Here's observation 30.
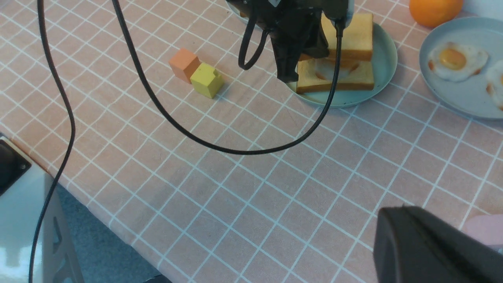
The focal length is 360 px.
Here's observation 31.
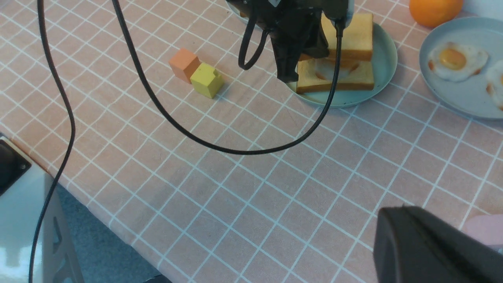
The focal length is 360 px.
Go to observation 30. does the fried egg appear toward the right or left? right
